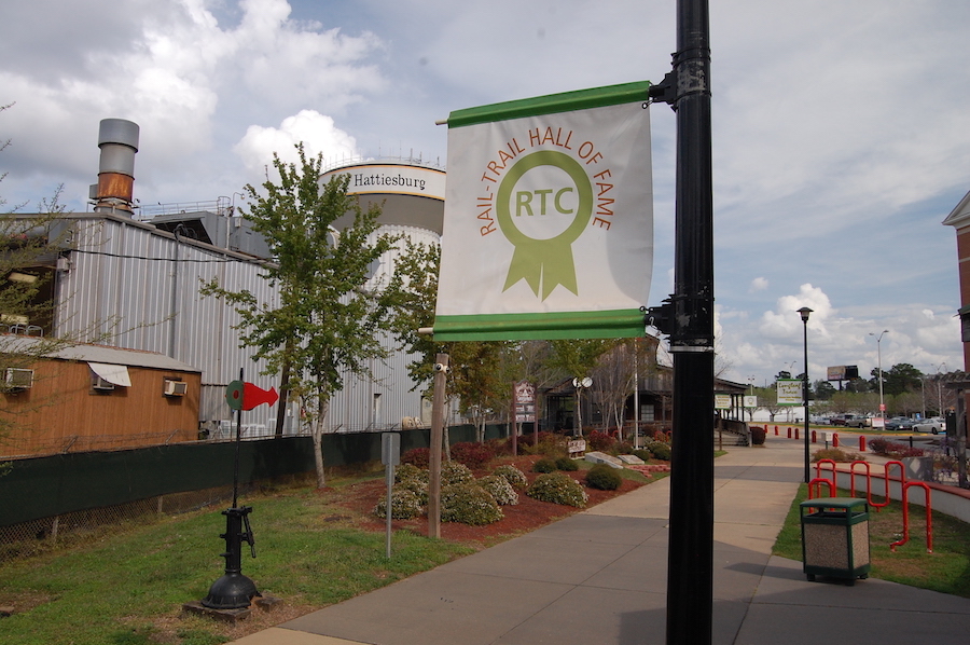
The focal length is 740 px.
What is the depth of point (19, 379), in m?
8.852
